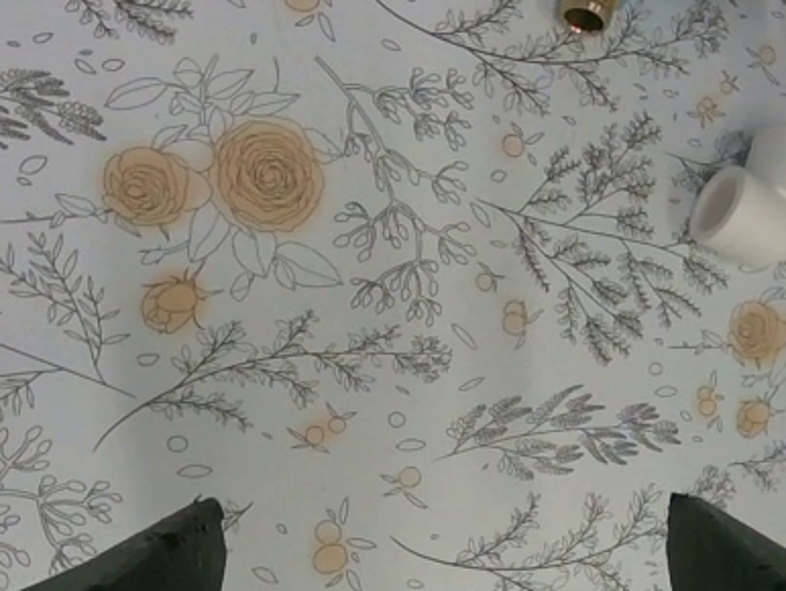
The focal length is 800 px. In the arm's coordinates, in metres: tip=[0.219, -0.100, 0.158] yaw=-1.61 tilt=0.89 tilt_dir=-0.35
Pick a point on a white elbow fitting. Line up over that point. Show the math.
White elbow fitting: at (756, 208)
Spot straight below the gripper: (300, 455)
Error right in the picture ~ 0.175 m
Error up in the picture ~ 0.095 m
Picture right, in the arm's axes = (cos(yaw), sin(yaw)) = (cos(-1.61), sin(-1.61)) = (-0.039, -0.999)
Picture up, in the arm's axes = (-sin(yaw), cos(yaw)) = (0.999, -0.039)
Move = error right * picture right + error up * picture up = 0.175 * (-0.039, -0.999) + 0.095 * (0.999, -0.039) = (0.088, -0.179) m
Goal = tip + move = (0.219, -0.100) + (0.088, -0.179) = (0.307, -0.279) m
Distance to move = sqrt(0.088**2 + (-0.179)**2) = 0.199 m
Lined up to begin with (within 0.02 m)? 0.199 >= 0.02, so no
